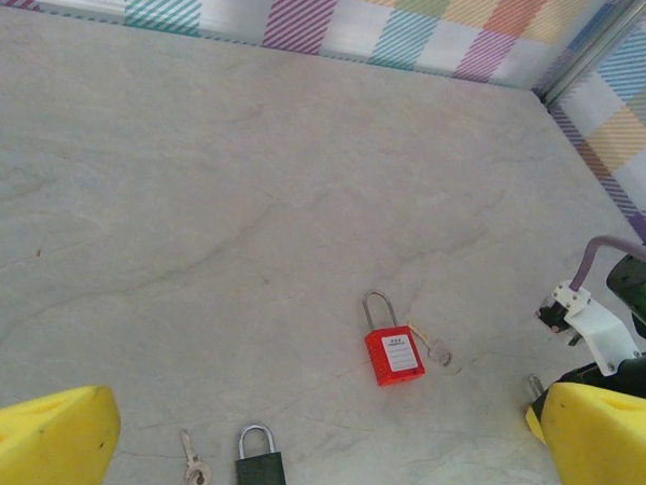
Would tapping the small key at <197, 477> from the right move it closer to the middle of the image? no
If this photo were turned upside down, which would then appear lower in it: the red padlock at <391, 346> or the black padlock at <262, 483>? the red padlock
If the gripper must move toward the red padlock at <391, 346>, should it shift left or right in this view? right
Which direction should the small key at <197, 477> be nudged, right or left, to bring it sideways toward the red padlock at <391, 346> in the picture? right
